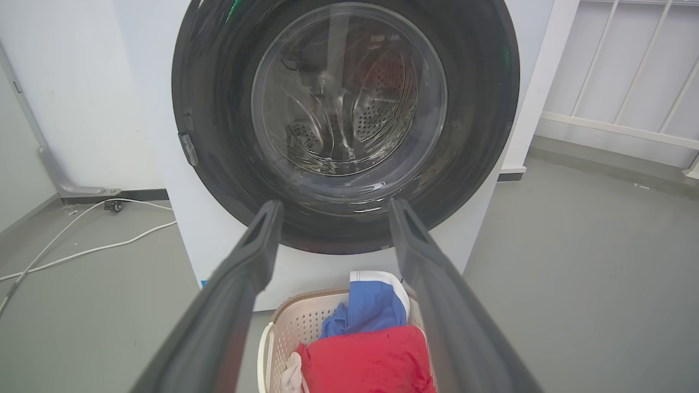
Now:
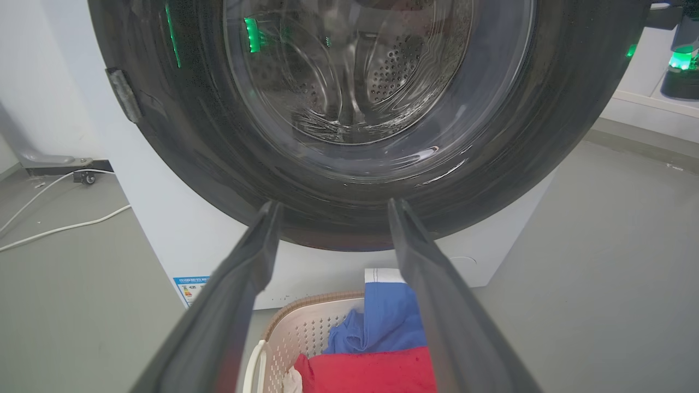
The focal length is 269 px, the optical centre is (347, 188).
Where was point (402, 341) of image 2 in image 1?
[378, 325]
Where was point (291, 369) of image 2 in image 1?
[293, 353]
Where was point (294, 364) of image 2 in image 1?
[295, 350]
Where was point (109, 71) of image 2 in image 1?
[180, 134]
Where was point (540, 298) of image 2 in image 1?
[505, 300]
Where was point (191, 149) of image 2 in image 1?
[227, 182]
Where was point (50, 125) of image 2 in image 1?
[87, 161]
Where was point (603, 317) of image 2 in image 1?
[560, 316]
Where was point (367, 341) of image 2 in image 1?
[350, 323]
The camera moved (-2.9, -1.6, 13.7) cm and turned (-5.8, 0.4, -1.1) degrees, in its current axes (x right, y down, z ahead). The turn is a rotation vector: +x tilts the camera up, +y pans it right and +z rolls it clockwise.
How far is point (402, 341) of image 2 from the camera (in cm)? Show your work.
Match in image 1: (378, 325)
Lens distortion: small
Without the rotation = (378, 325) rotated by (5.8, -0.4, 1.1) degrees = (373, 293)
Shift in y = 293 - 341 = -48 px
Pixels from centre = 293 - 188 = 105 px
Depth = (focal length * move down - pixels from centre * move ahead) / shift = (269 * (-1.6) - 105 * 13.7) / (-48) = (-430.4 - 1438.5) / (-48) = -1868.9 / (-48) = 38.9 cm
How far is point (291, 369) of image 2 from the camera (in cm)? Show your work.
Match in image 1: (293, 353)
Lens distortion: small
Without the rotation = (293, 353) rotated by (5.8, -0.4, 1.1) degrees = (291, 317)
Shift in y = 317 - 369 = -52 px
Pixels from centre = 317 - 188 = 129 px
Depth = (focal length * move down - pixels from centre * move ahead) / shift = (269 * (-1.6) - 129 * 13.7) / (-52) = (-430.4 - 1767.3) / (-52) = -2197.7 / (-52) = 42.3 cm
